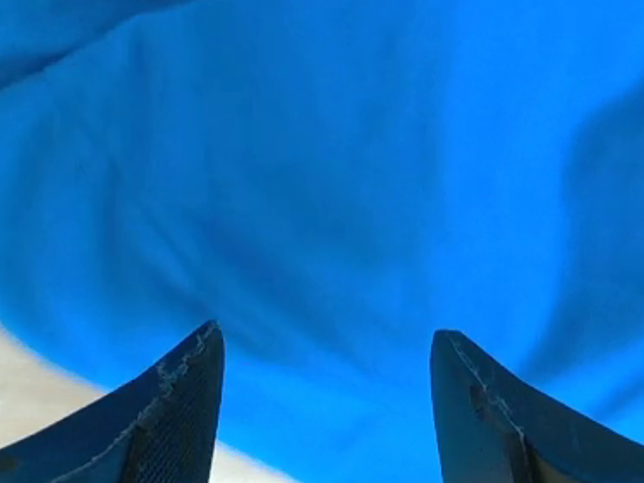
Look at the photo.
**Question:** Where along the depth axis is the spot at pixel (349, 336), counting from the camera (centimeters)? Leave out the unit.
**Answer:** 17.9

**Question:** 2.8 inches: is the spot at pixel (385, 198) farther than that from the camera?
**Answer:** Yep.

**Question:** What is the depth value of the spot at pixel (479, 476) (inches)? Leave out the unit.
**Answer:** 3.9

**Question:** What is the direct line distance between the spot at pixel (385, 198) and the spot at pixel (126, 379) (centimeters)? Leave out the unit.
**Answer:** 8.1

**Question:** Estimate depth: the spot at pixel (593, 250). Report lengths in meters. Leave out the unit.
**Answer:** 0.186

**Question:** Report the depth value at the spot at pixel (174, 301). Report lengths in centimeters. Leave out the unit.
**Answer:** 17.0

